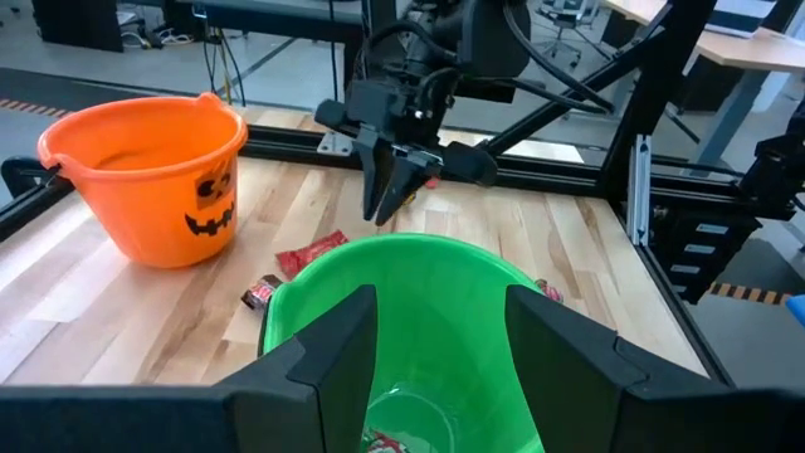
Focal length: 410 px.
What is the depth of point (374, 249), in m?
0.29
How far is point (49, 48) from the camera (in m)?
3.30
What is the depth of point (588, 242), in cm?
52.2
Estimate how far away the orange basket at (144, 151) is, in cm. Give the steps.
Real size: about 17.4 cm
Edge pixels: (139, 100), (152, 264)
Apparent size = sqrt((152 - 139)^2 + (264 - 100)^2) = 165 px
Depth = focal length * real size / apparent size = 410 * 17.4 / 165 = 43.2 cm
